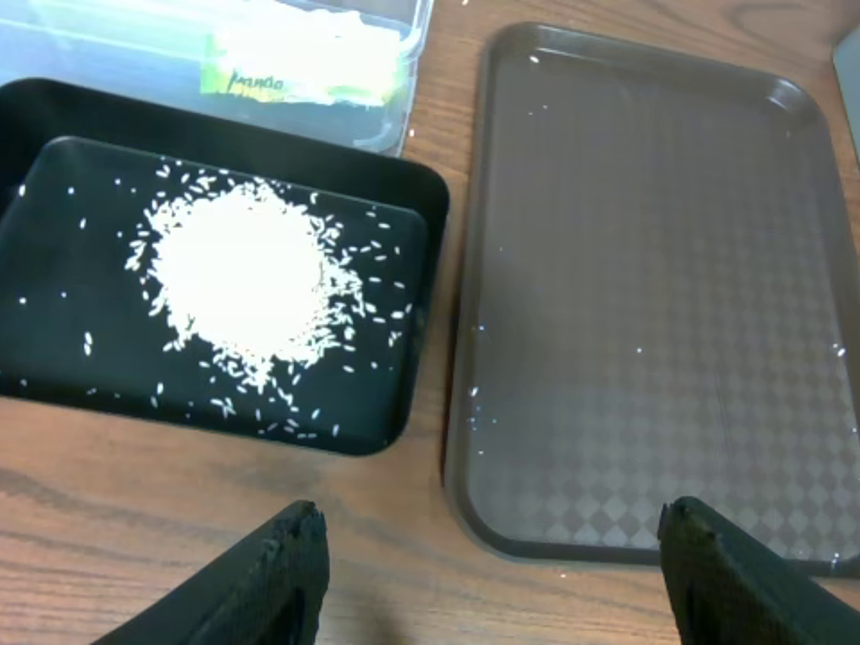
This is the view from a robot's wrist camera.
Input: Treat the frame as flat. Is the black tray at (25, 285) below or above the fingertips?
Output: Above.
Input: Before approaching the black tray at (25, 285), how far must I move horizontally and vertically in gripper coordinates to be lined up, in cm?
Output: Left: 27 cm, down: 5 cm.
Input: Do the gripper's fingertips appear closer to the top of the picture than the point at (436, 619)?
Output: Yes.
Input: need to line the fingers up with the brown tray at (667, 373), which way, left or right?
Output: Right.
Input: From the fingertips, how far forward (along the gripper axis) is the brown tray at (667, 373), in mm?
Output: Approximately 265 mm.
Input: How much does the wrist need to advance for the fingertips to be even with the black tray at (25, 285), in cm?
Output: Approximately 24 cm.
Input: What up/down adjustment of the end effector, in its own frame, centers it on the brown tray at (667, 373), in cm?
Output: Down: 13 cm.
